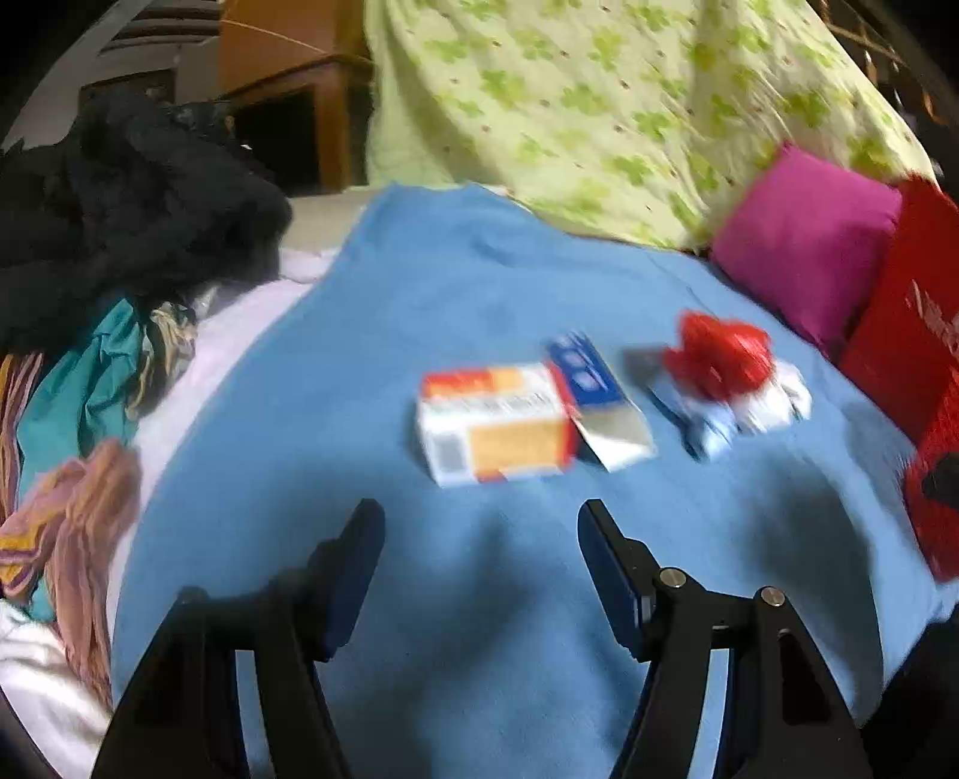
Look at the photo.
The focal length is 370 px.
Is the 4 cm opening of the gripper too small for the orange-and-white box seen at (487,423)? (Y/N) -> Y.
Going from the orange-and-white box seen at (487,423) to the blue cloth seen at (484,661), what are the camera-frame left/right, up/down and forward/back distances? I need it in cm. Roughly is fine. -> Left by 0 cm, down by 11 cm, back by 5 cm.
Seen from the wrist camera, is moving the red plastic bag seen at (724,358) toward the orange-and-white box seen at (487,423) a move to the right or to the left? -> Left.
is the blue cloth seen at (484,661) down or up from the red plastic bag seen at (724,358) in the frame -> Down.
